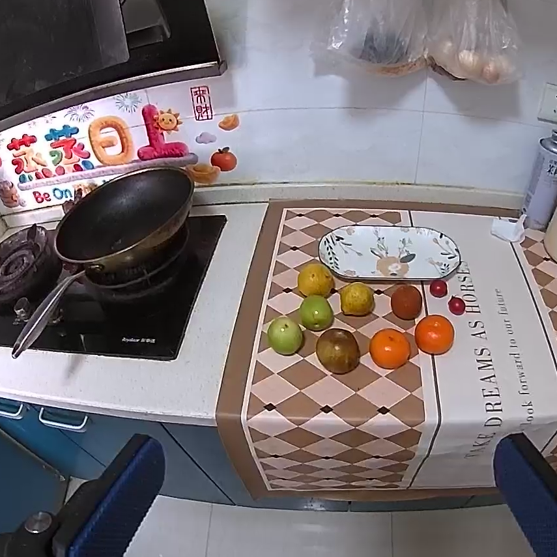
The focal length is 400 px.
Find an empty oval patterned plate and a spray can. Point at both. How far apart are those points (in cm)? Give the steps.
Empty oval patterned plate: pixel (389, 259), depth: about 77.9 cm
Spray can: pixel (549, 178), depth: about 75.0 cm
Offset across the image: about 41.8 cm
Depth offset = 77.9 - 75.0 = 2.9 cm
Distance = sqrt(offset across the image^2 + depth offset^2) = sqrt(41.8^2 + 2.9^2) = 41.9 cm
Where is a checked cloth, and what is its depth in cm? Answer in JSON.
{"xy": [324, 416], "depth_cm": 56.9}
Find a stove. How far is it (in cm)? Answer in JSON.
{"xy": [91, 306], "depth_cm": 71.5}
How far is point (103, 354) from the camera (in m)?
0.646
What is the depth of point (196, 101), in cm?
74.2
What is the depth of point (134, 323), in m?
0.686
